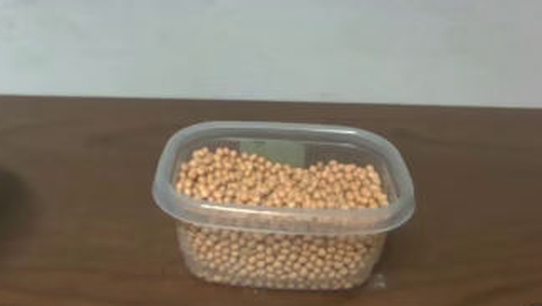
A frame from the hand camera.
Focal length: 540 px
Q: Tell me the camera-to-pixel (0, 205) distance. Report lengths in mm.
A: ~418 mm
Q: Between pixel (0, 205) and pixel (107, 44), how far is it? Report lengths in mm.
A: ~233 mm
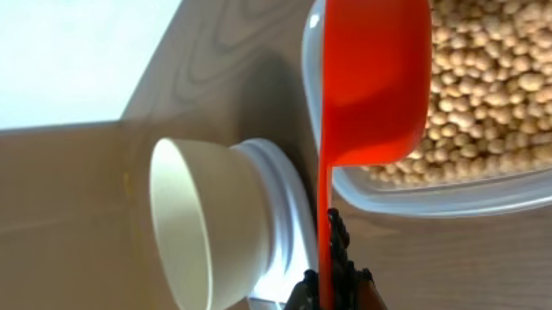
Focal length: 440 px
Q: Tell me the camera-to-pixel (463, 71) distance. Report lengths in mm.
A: ~176 mm
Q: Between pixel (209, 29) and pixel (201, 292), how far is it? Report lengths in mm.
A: ~311 mm
